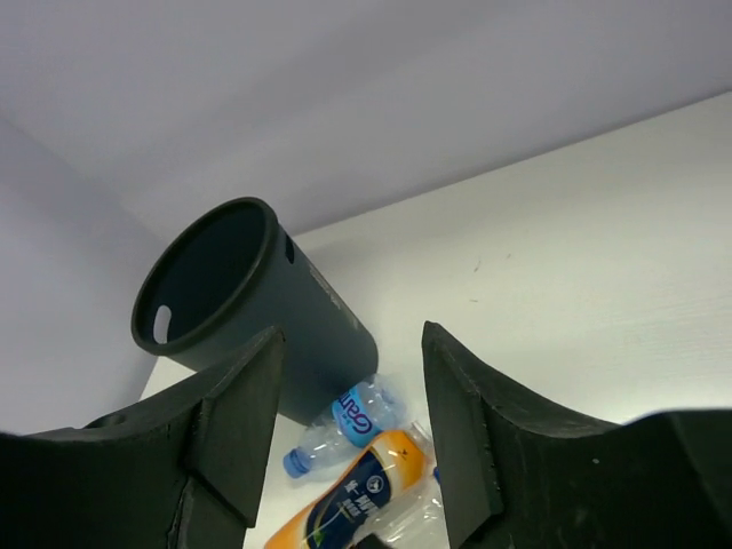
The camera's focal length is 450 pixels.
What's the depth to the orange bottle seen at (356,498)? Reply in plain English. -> The estimated depth of the orange bottle seen at (356,498) from the camera is 43.6 centimetres.
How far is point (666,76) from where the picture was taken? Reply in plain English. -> The distance between the camera and point (666,76) comes out to 57.0 centimetres.
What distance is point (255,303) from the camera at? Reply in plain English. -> In this image, the depth of point (255,303) is roughly 41.6 centimetres.
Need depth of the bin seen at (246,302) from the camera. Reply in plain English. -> In this image, the depth of the bin seen at (246,302) is roughly 40.8 centimetres.
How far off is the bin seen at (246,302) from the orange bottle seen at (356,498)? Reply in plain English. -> The distance separating the orange bottle seen at (356,498) and the bin seen at (246,302) is roughly 21.7 centimetres.
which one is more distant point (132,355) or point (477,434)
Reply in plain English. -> Of the two, point (132,355) and point (477,434), the farther is point (132,355).
